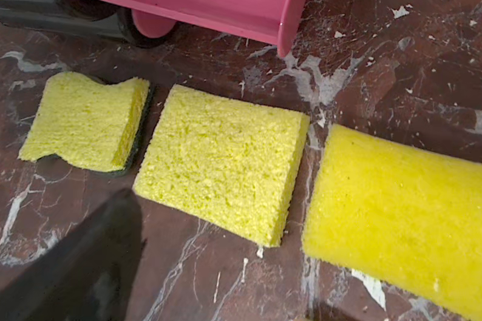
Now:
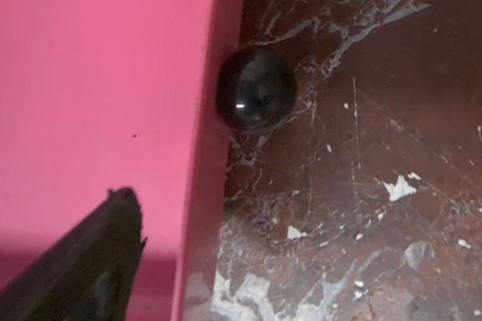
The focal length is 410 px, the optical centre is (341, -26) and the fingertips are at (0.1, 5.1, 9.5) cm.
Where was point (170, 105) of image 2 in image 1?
out of view
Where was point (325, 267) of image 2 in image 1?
[353, 51]
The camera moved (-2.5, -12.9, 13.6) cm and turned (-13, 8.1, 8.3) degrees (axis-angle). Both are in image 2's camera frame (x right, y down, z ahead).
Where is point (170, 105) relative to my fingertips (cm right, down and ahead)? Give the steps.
Same point in image 1: out of view, so can't triangulate
Depth ≈ 16.9 cm
Right of the camera ≈ -7.1 cm
Down from the camera ≈ 5.1 cm
From the fingertips = (right, down, depth) - fingertips = (-7.1, 5.1, 16.9) - (0.1, 5.1, 9.5) = (-7.2, 0.0, 7.4) cm
Would the fingertips close on that exact spot? no
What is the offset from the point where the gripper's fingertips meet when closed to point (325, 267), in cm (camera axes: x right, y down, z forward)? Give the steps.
Same point in image 1: (353, 51)
Lens distortion: small
Corrected for the turn = (353, 51) rotated by (13, -8.1, -8.3) degrees = (299, -41)
Parallax in y = -41 - 267 = -308 px
Pixels from centre = -41 - (-26) = -15 px
Depth = (focal length · move down - pixels from centre · move ahead) / parallax = (410 · (-12.9) - (-15) · 13.6) / (-308) = (-5289 - (-204)) / (-308) = -5085 / (-308) = 16.5 cm
Right of the camera ≈ -0.6 cm
Down from the camera ≈ 11.0 cm
From the fingertips = (right, down, depth) - fingertips = (-0.6, 11.0, 16.5) - (0.1, 5.1, 9.5) = (-0.7, 5.9, 7.0) cm
Would the fingertips close on that exact spot? no
